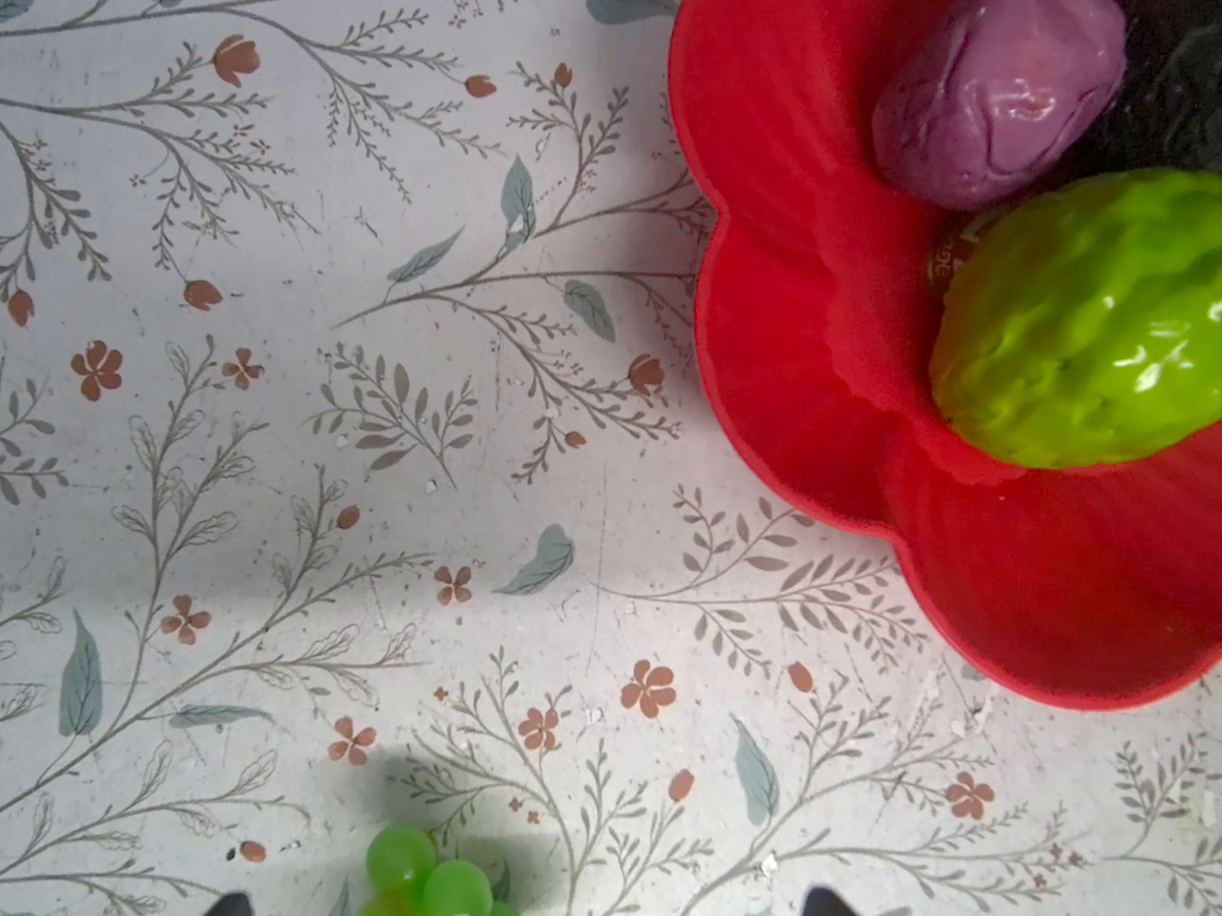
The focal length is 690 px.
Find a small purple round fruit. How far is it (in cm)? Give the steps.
Location: (1015, 71)
Endpoints: (934, 33), (1069, 147)
Size in pixels = sqrt((1069 - 934)^2 + (147 - 33)^2) = 177 px
Physical size ≈ 4.6 cm
Distance = focal length * physical size / size in pixels = 690 * 4.6 / 177 = 17.9 cm
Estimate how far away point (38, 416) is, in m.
0.22
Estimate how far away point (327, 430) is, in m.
0.22
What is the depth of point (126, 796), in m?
0.21
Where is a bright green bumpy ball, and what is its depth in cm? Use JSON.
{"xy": [1124, 301], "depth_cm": 15.8}
